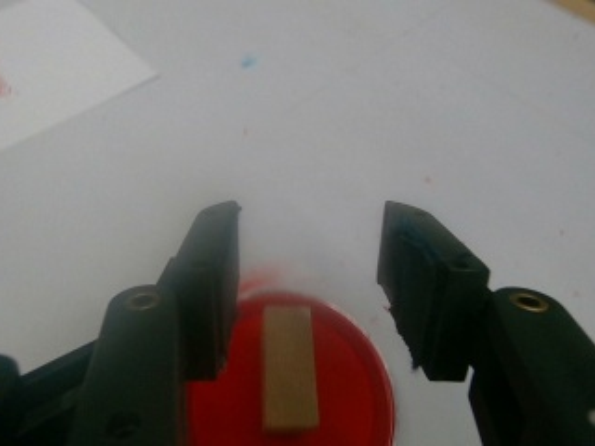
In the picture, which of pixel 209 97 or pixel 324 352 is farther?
pixel 209 97

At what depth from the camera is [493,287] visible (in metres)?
0.191

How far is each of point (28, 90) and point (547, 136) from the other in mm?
305

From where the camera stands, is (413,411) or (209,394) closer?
(209,394)

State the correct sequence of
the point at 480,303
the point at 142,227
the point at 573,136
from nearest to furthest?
the point at 480,303
the point at 142,227
the point at 573,136

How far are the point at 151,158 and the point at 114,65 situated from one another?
7.5 cm

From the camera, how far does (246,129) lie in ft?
0.720

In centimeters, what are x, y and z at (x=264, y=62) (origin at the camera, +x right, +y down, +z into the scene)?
(-2.1, -10.1, 25.2)

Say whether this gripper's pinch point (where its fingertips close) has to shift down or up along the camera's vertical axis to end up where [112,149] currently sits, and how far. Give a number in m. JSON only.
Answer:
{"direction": "up", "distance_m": 0.043}

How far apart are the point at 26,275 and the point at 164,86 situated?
0.413ft

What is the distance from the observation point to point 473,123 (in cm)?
25.3

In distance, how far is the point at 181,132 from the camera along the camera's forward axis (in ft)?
0.689

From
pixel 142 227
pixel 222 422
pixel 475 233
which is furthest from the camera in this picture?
pixel 475 233

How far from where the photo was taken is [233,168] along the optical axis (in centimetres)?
20.3

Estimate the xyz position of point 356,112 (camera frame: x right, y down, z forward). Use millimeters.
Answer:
(34, -66, 241)

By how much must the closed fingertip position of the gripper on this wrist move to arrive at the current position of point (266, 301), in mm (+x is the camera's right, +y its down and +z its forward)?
(-15, 24, 41)

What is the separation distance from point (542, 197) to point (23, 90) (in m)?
0.288

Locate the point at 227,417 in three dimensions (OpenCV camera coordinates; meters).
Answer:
(-0.023, 0.064, 0.131)

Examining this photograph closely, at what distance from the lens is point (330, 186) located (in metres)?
0.207

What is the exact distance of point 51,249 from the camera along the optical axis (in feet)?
0.539

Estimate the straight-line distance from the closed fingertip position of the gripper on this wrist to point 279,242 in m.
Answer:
0.073

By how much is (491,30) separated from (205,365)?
0.342 metres

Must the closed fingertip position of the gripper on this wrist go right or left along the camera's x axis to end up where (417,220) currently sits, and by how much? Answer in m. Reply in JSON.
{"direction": "right", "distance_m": 0.023}

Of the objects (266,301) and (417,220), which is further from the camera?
(266,301)

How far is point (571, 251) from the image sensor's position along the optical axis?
0.212 m

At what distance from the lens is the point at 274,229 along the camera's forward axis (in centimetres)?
18.8

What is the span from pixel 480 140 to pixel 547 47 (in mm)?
139
